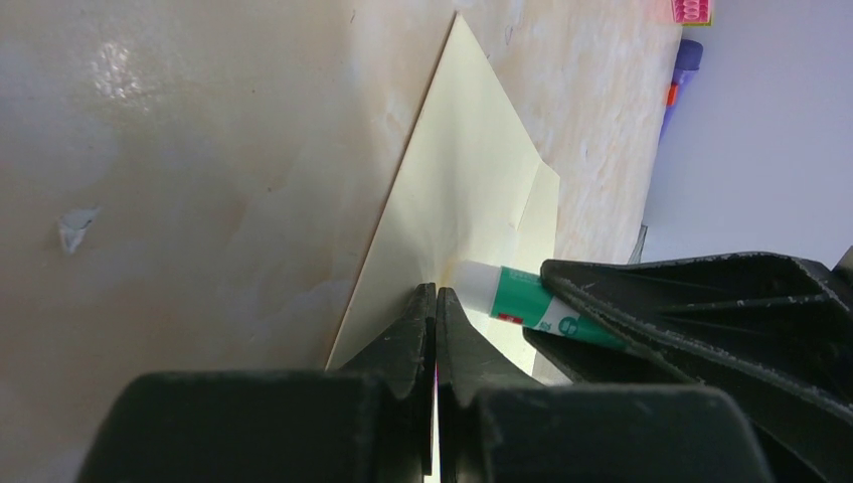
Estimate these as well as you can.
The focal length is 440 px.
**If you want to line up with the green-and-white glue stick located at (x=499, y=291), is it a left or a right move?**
Should be right.

